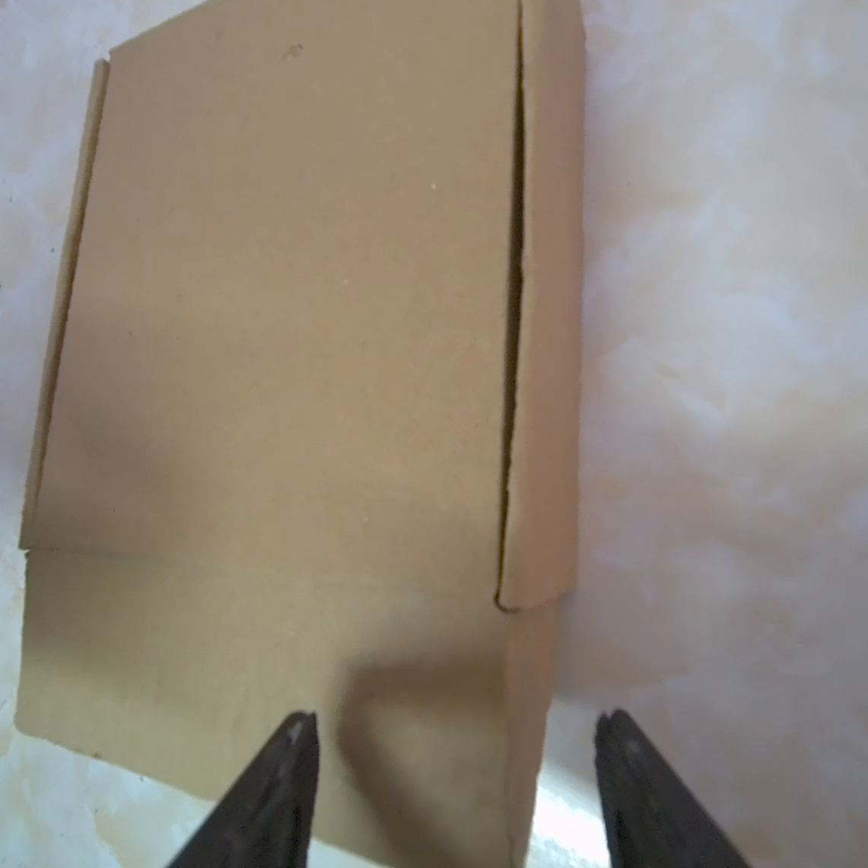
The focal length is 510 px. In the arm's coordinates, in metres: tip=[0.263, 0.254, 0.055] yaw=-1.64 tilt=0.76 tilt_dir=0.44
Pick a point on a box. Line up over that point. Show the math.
Box: pixel (301, 532)
Going straight down, the gripper lands at: (446, 742)
Offset right in the picture ≈ -0.033 m
Offset up in the picture ≈ 0.037 m
Picture right, in the arm's axes = (cos(yaw), sin(yaw)) = (cos(-1.64), sin(-1.64)) = (-0.069, -0.998)
Picture up, in the arm's axes = (-sin(yaw), cos(yaw)) = (0.998, -0.069)
Move = offset right × picture right + offset up × picture up = -0.033 × (-0.069, -0.998) + 0.037 × (0.998, -0.069) = (0.039, 0.030) m
New position = tip + move = (0.263, 0.254) + (0.039, 0.030) = (0.302, 0.284) m
Length of the move = √(0.039² + 0.030²) = 0.049 m
Already lined up (within 0.02 m)? 0.049 ≥ 0.02, so no
